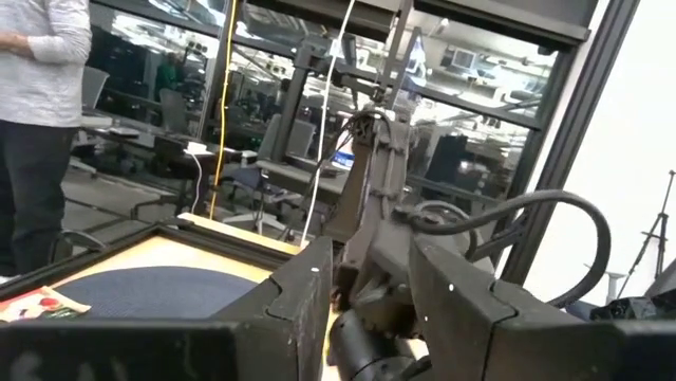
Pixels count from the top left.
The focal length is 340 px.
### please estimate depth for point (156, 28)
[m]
3.447 m

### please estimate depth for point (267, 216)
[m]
3.323 m

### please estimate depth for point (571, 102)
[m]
0.619 m

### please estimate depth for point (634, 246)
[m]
2.955 m

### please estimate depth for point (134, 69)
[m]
3.489 m

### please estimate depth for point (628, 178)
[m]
2.906 m

